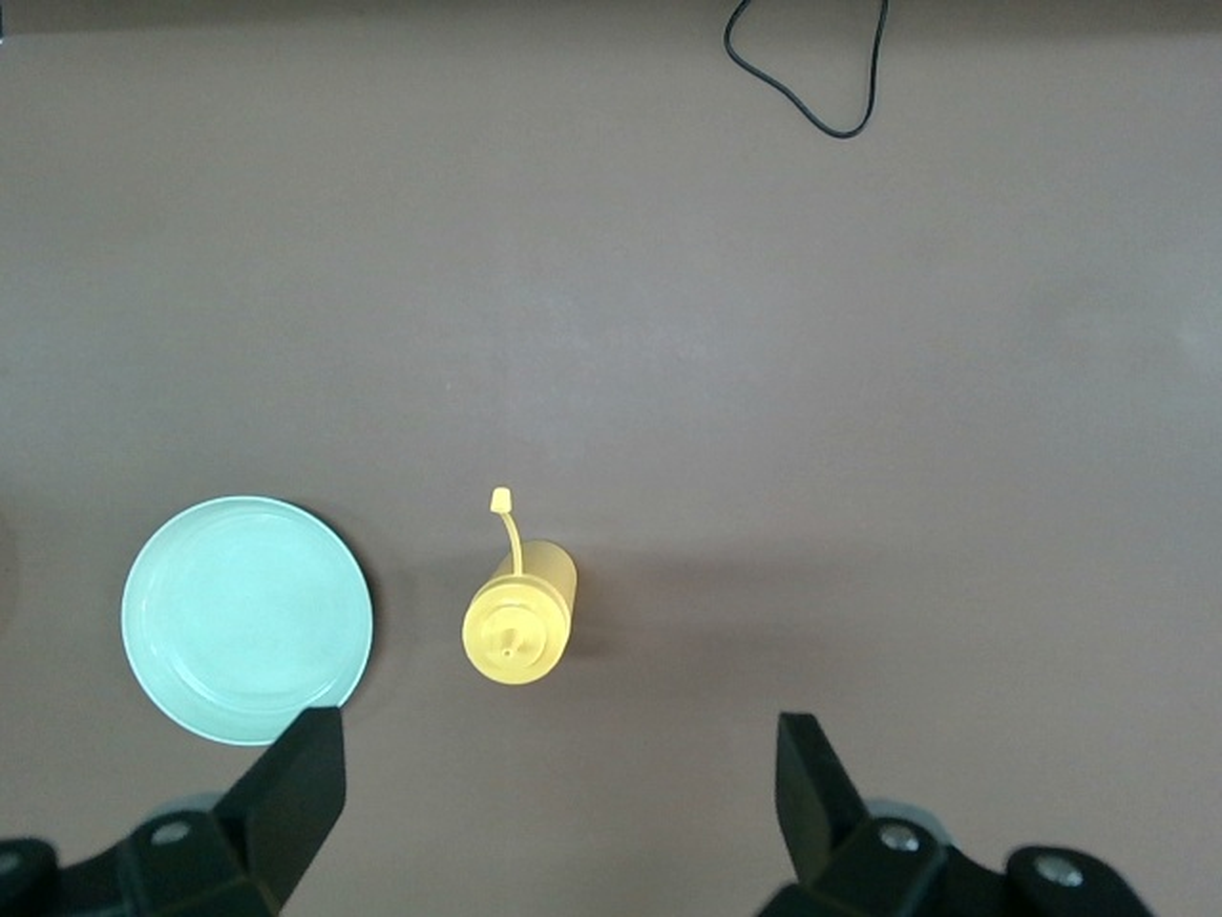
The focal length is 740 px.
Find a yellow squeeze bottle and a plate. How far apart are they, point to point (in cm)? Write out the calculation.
Yellow squeeze bottle: pixel (520, 619), depth ≈ 42.8 cm
Plate: pixel (249, 610), depth ≈ 59.4 cm
Difference in the image plane ≈ 24.3 cm
Depth difference = 59.4 - 42.8 = 16.6 cm
Distance = √(difference in the image plane² + depth difference²) = √(24.3² + 16.6²) = 29.4 cm
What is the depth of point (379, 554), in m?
0.599
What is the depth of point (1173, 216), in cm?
58.7
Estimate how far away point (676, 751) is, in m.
0.603
